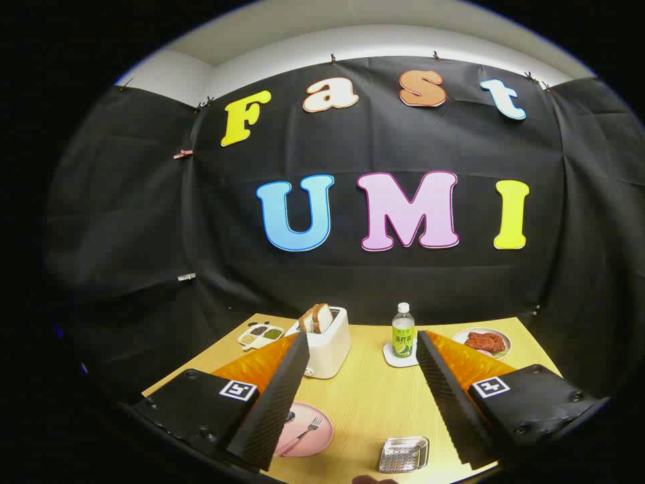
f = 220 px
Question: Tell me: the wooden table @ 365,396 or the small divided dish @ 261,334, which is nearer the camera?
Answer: The wooden table sits closer.

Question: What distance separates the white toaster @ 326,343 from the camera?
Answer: The white toaster @ 326,343 sits about 47.1 cm away.

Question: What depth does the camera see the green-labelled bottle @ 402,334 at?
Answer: That's 49.8 cm.

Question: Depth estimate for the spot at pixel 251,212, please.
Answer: The depth is 88.7 cm.

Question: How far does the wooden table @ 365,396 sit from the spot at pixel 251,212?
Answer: 84.1 cm or so.

